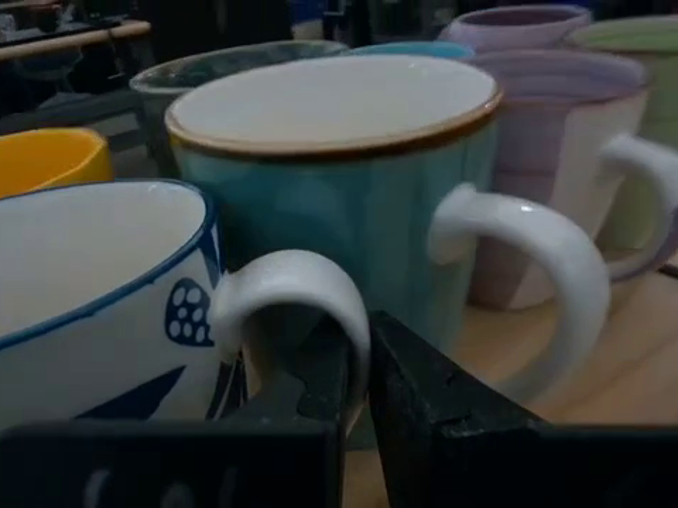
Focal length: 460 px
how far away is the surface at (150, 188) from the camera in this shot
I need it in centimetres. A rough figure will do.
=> About 12 cm.
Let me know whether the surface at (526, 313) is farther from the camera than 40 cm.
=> Nope.
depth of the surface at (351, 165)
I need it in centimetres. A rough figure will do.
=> About 10 cm.
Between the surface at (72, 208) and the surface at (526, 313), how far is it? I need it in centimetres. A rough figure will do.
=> About 19 cm.
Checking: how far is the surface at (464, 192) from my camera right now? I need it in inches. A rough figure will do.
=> About 4 in.
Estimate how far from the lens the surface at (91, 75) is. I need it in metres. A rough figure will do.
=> About 1.86 m.
